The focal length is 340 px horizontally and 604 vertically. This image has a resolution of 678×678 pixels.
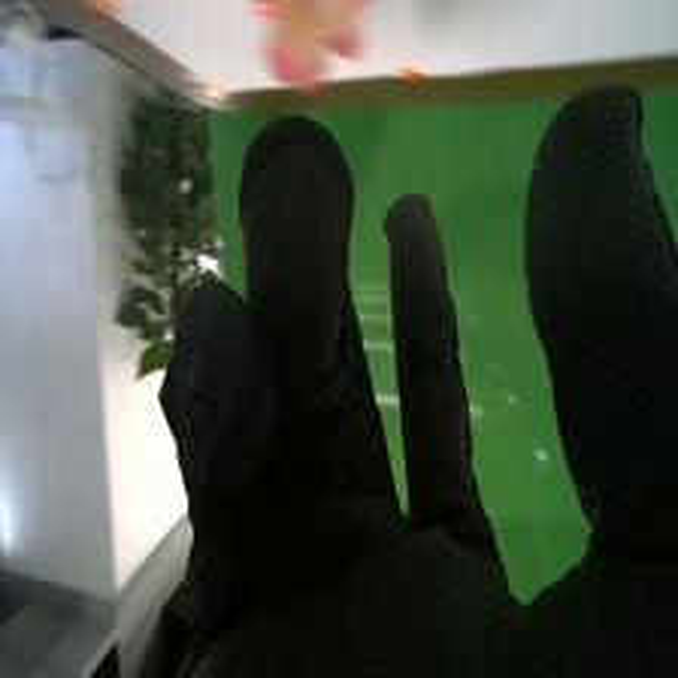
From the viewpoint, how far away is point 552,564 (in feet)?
3.745

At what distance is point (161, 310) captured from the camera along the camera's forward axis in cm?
265.6

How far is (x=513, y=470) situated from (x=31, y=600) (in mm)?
3639

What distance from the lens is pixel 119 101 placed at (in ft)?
7.918

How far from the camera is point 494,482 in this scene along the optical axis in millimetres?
1153

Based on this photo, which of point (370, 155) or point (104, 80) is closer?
point (370, 155)

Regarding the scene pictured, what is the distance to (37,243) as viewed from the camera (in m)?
2.380

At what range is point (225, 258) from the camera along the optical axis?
1.329 meters

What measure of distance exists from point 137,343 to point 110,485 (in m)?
0.634

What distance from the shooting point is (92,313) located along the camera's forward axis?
2.417 meters

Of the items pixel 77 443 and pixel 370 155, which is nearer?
pixel 370 155

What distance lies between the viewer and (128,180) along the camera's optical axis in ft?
8.072

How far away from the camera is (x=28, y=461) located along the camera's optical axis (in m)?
2.586

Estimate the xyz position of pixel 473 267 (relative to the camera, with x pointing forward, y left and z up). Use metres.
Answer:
(1.096, -0.422, 0.124)

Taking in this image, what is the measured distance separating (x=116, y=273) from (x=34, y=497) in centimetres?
120.3

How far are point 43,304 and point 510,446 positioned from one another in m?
3.009

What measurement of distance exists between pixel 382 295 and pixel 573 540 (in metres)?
0.775

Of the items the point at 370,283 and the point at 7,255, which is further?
the point at 7,255

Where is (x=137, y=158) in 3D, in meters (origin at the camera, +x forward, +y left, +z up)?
(2.444, 1.473, 0.720)

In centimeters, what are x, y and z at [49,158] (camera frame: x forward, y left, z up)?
(230.9, 199.2, 68.1)

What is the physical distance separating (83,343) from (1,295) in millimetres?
612
